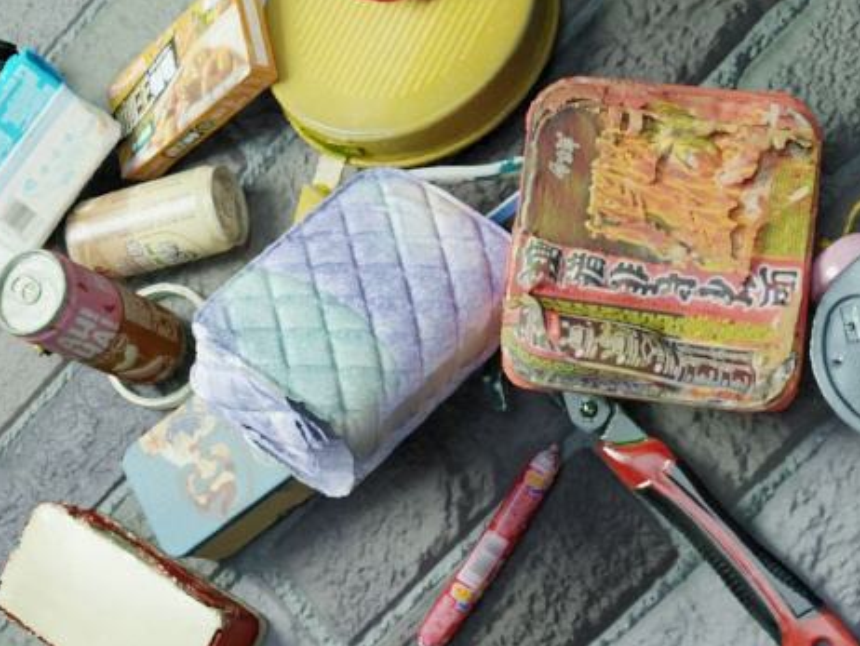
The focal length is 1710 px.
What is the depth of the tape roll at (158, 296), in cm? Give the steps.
Opposite edges: (161, 282), (147, 409)
Physical span ≈ 8.7 cm
Apparent span = sqrt((161 - 147)^2 + (409 - 282)^2) = 128 px
Depth = focal length * physical span / apparent span = 1710 * 8.7 / 128 = 116.2 cm
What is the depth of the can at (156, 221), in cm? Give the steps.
Opposite edges: (67, 251), (246, 199)
Physical span ≈ 12.6 cm
Apparent span = sqrt((246 - 67)^2 + (251 - 199)^2) = 186 px
Depth = focal length * physical span / apparent span = 1710 * 12.6 / 186 = 115.8 cm
